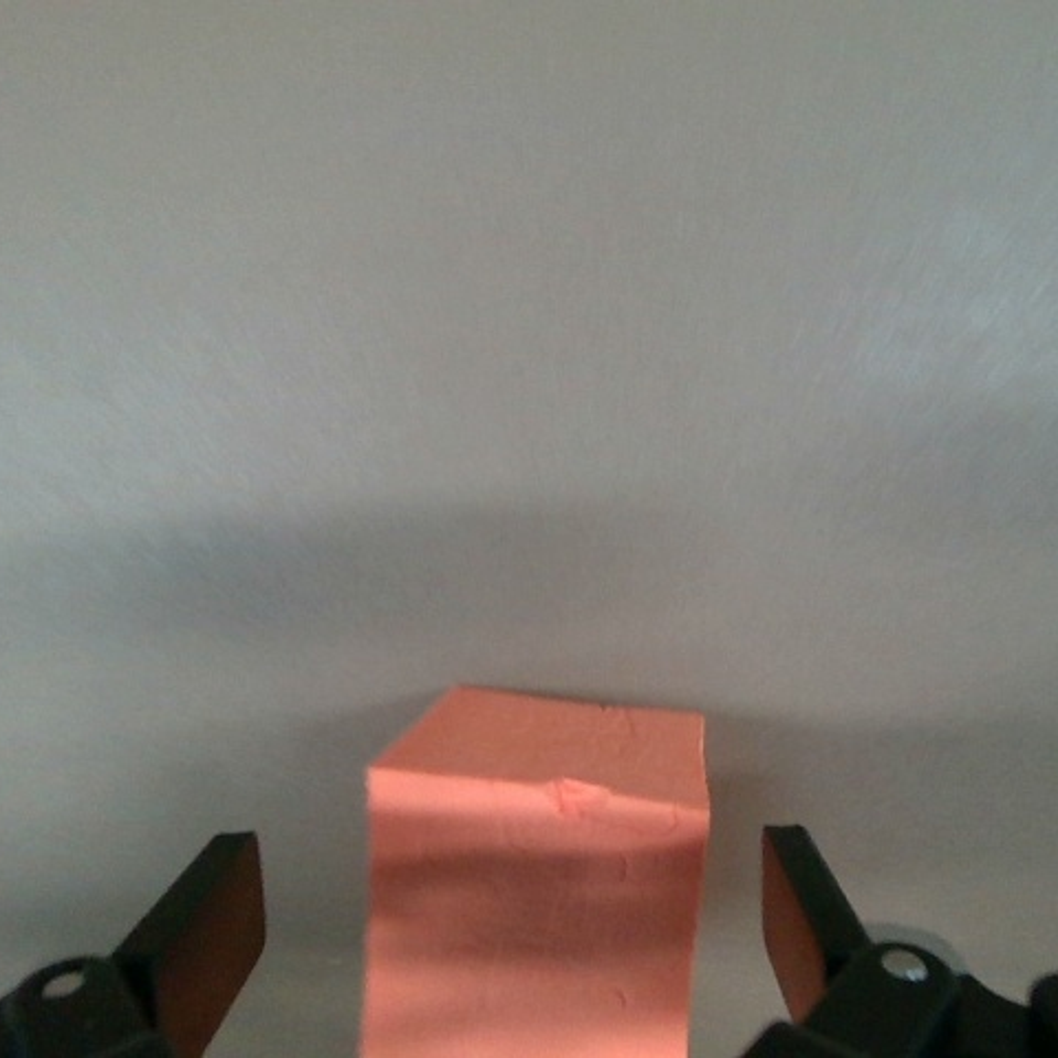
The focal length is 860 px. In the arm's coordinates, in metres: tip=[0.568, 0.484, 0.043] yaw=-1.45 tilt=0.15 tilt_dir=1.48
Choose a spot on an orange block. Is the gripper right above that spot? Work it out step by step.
Orange block: at (538, 884)
Going straight down, the gripper lands at: (513, 842)
Offset right in the image: about 0.007 m
Offset up in the image: about -0.001 m
Image right, in the arm's axes = (cos(yaw), sin(yaw)) = (cos(-1.45), sin(-1.45)) = (0.121, -0.993)
Image up, in the arm's axes = (-sin(yaw), cos(yaw)) = (0.993, 0.121)
Move = offset right * image right + offset up * image up = 0.007 * (0.121, -0.993) + (-0.001) * (0.993, 0.121) = (0.000, -0.007) m
Goal = tip + move = (0.568, 0.484) + (0.000, -0.007) = (0.568, 0.477) m
Distance to move = sqrt(0.000^2 + (-0.007)^2) = 0.007 m
Lined up (within 0.02 m)? 0.007 < 0.02, so yes
